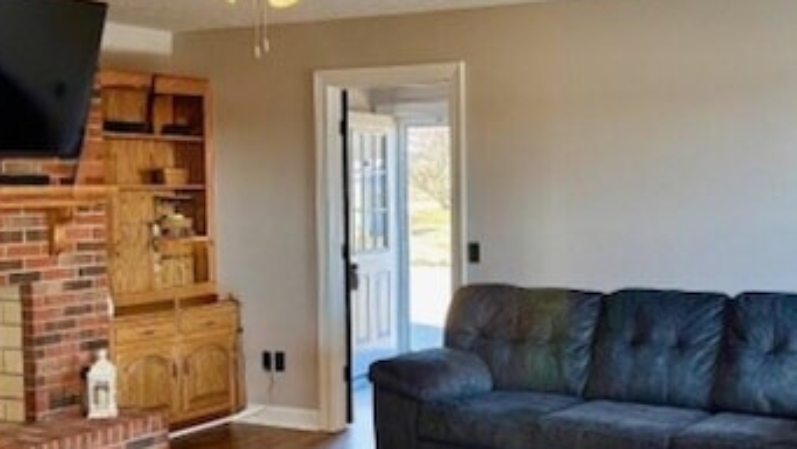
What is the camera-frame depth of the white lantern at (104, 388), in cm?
546.9
